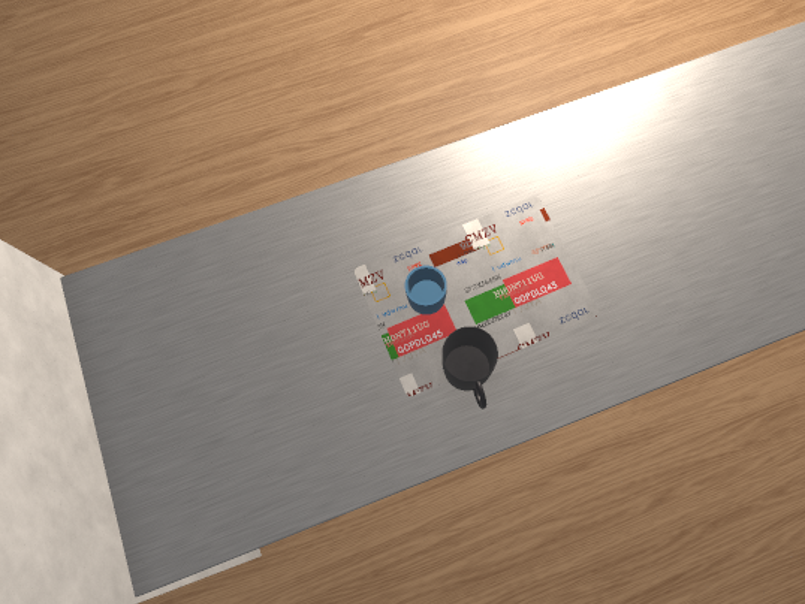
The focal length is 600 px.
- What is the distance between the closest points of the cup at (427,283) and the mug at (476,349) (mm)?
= 73
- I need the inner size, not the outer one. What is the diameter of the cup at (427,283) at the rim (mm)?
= 66
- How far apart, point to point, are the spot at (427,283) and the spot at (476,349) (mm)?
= 157
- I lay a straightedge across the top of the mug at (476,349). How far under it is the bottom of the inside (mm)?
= 119
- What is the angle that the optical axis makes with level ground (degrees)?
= 72
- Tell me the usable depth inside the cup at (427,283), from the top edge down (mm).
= 61
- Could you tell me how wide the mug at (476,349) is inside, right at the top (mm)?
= 90
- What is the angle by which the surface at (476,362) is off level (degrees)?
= 1
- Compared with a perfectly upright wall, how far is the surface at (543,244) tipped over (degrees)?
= 90
